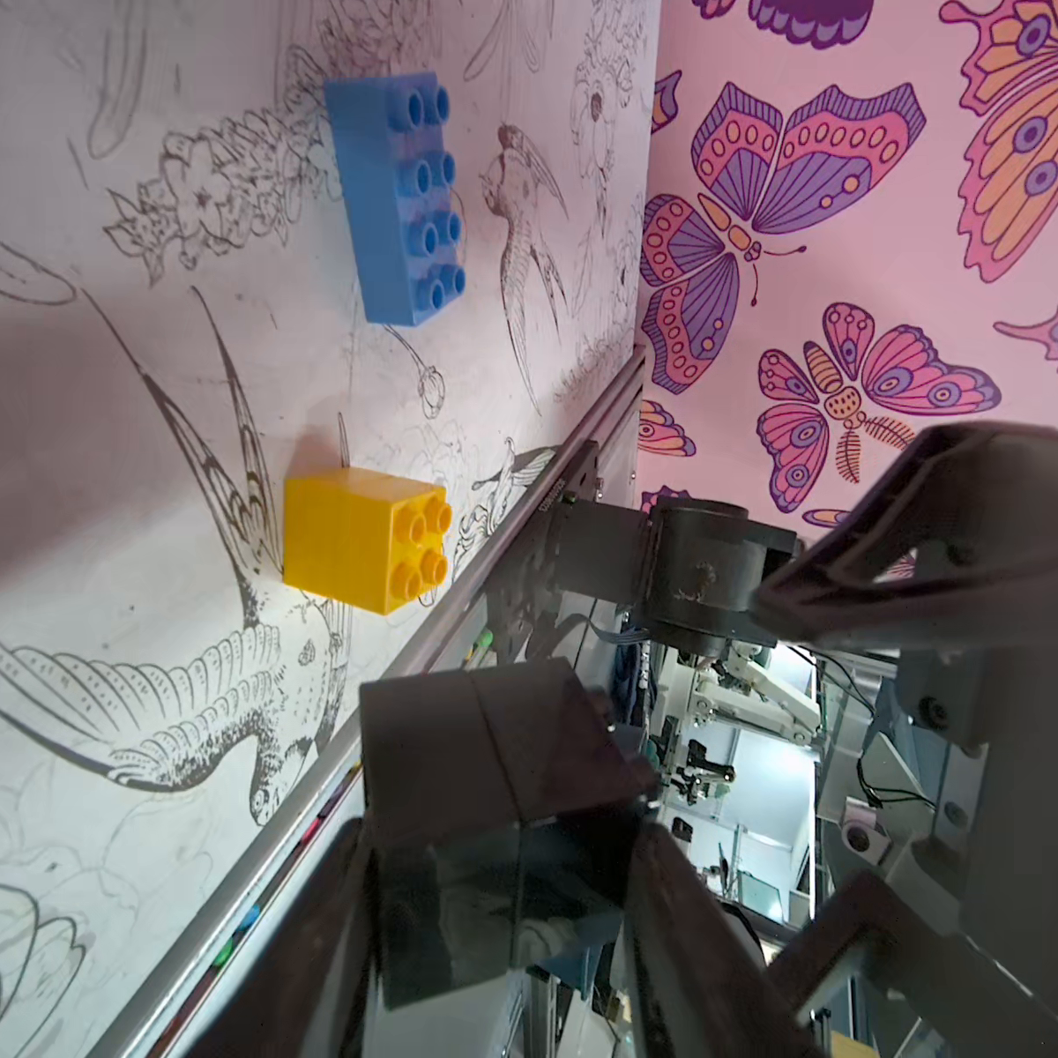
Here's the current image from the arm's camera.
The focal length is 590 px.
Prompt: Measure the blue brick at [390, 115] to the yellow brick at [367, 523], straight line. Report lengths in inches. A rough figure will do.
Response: 4 inches

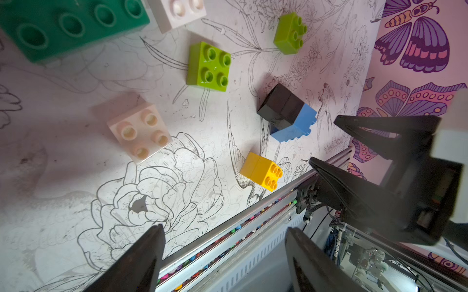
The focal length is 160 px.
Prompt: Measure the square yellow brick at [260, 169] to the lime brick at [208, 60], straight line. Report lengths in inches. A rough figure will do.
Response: 5 inches

